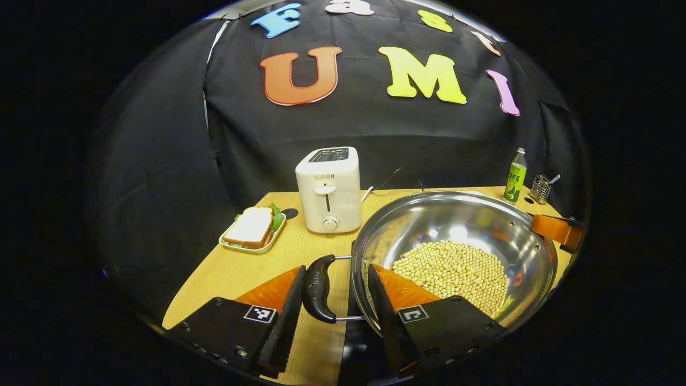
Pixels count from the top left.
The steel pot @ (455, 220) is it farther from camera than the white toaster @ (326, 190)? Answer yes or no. No.
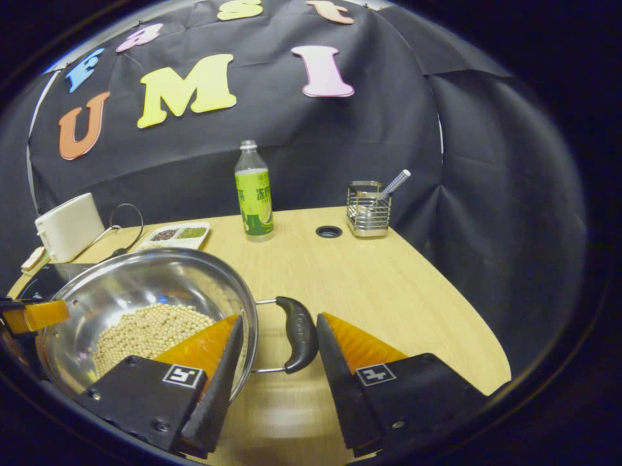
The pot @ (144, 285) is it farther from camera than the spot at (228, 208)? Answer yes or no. No.
